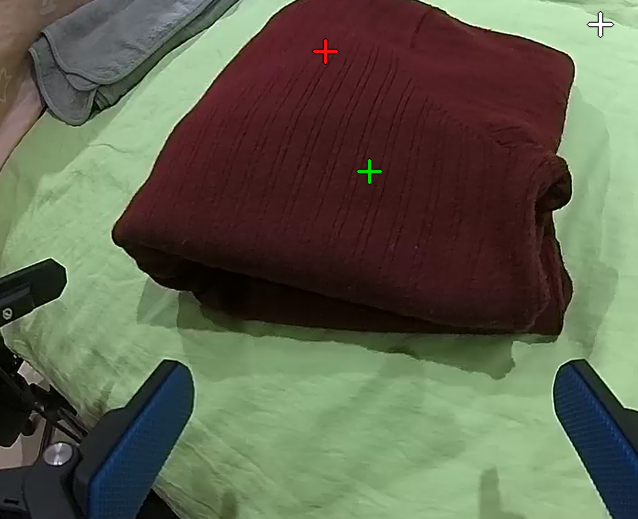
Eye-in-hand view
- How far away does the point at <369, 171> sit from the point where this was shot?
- roughly 18.8 centimeters
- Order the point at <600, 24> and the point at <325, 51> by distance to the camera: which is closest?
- the point at <325, 51>
